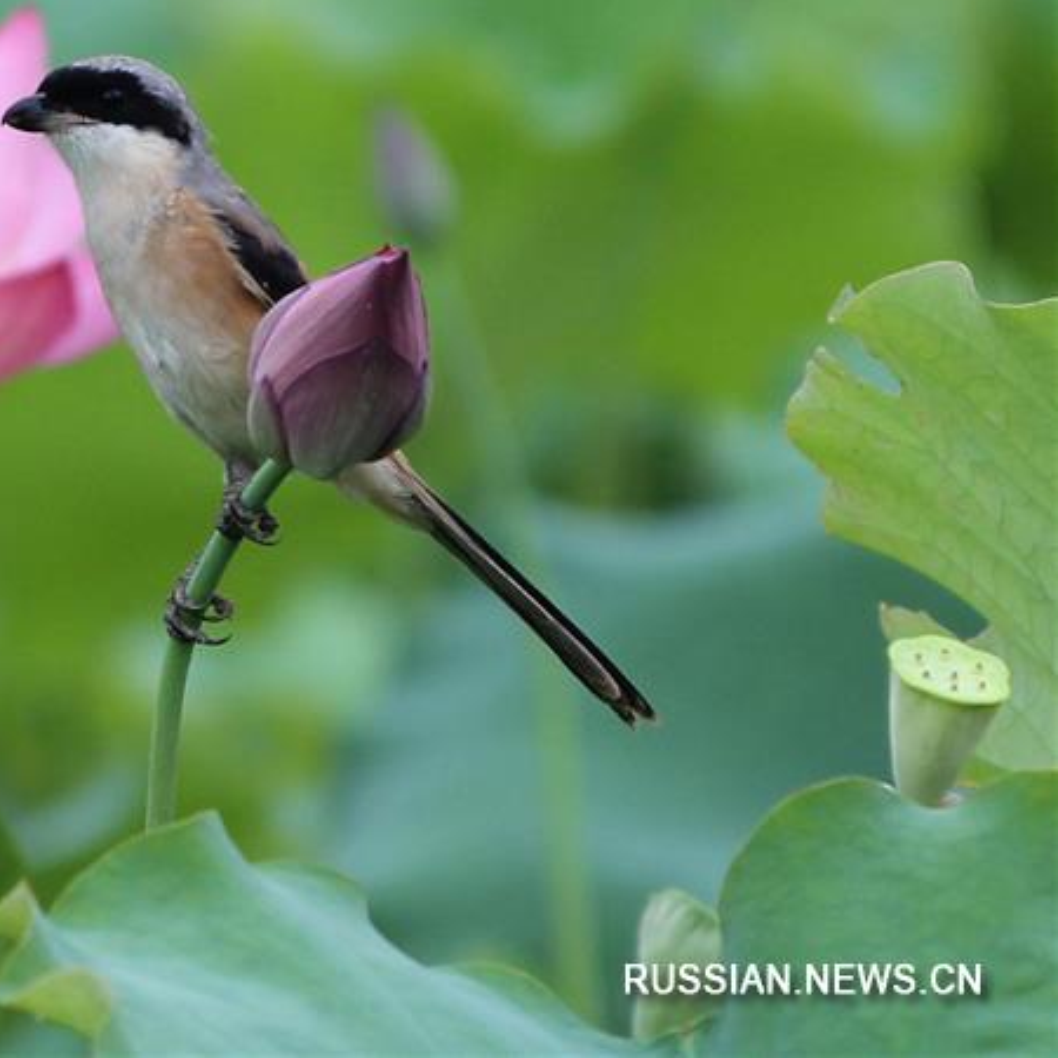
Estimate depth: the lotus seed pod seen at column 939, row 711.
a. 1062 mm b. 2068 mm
a. 1062 mm
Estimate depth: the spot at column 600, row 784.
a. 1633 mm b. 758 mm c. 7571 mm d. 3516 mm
a. 1633 mm
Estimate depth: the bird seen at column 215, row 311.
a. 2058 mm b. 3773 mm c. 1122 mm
c. 1122 mm
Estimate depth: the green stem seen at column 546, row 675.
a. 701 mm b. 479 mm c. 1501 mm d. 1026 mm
c. 1501 mm
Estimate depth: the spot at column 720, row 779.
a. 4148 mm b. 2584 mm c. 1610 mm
c. 1610 mm
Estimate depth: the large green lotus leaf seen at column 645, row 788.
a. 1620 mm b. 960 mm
a. 1620 mm
